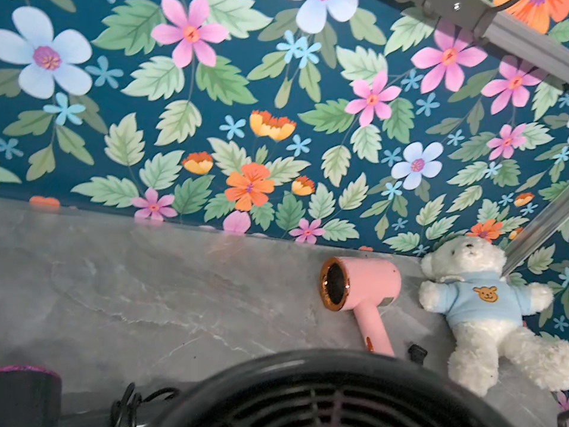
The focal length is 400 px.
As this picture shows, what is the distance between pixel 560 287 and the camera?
0.73 meters

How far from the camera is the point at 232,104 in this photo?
51.8 centimetres

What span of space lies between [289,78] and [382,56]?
0.12 m

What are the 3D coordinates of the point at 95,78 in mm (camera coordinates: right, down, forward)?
(-200, -135, 479)

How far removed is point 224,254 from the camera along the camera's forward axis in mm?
597

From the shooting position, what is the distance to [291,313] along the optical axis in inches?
22.31

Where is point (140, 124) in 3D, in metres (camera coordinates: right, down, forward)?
(-0.169, -0.097, 0.520)

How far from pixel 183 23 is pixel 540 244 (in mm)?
758

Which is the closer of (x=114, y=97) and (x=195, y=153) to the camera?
(x=114, y=97)

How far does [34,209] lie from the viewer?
54.0 centimetres

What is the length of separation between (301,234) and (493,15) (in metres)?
0.40

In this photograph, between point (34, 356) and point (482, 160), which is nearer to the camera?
point (34, 356)

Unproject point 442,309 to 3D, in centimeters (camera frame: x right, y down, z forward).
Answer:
(26.8, 15.3, 63.9)

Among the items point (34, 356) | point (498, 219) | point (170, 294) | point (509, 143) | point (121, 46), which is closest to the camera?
point (34, 356)

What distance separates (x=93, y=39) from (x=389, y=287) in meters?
0.46

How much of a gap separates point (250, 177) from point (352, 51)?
21.2cm

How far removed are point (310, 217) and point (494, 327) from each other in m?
0.34

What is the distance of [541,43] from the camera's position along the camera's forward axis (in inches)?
18.64

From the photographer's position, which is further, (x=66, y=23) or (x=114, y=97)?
(x=114, y=97)

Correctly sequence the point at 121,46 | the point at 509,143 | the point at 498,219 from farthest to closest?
the point at 498,219 > the point at 509,143 > the point at 121,46

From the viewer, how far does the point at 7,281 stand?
0.47 metres

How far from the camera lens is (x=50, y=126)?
505mm

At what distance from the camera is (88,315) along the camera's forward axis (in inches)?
18.63
